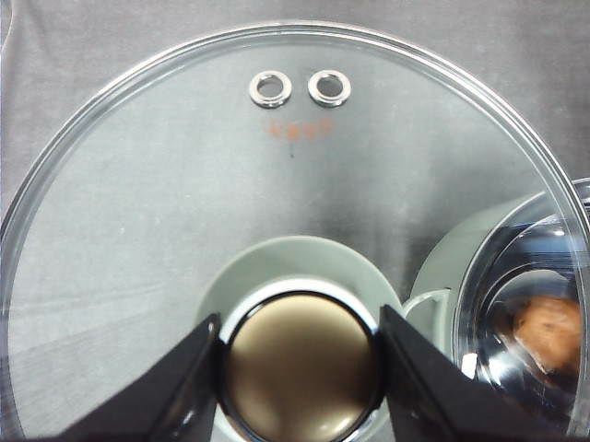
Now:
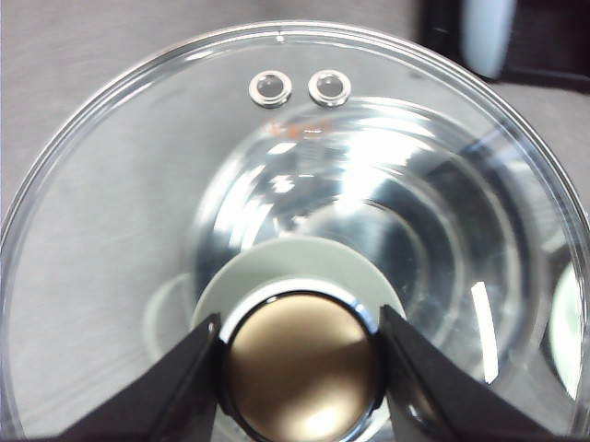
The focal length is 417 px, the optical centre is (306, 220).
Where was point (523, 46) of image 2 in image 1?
out of view
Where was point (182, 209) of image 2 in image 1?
[389, 214]
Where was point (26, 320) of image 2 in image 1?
[220, 260]
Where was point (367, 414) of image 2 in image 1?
moved
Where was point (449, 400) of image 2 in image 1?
on the gripper
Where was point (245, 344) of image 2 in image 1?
moved
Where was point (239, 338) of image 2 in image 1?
moved
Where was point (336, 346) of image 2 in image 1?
moved
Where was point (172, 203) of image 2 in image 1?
[382, 205]
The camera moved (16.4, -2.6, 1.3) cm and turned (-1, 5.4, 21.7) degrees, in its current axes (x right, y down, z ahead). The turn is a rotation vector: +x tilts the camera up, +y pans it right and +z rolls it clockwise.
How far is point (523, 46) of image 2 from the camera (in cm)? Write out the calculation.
Match in image 1: out of view, so can't triangulate
Depth by eye ≈ 46.2 cm
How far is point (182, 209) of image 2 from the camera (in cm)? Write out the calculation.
Match in image 1: (389, 214)
Lens distortion: small
Corrected for the turn = (389, 214) rotated by (1, -5.4, -21.7) degrees = (340, 184)
Parallax in x = 340 - 182 = 158 px
Pixels from centre = 340 - 306 = 34 px
Depth = (focal length × move right - pixels from centre × move ahead) / parallax = (417 × 16.4 - 34 × 1.3) / 158 = (6838.8 - 44.2) / 158 = 6794.6 / 158 = 43.0 cm
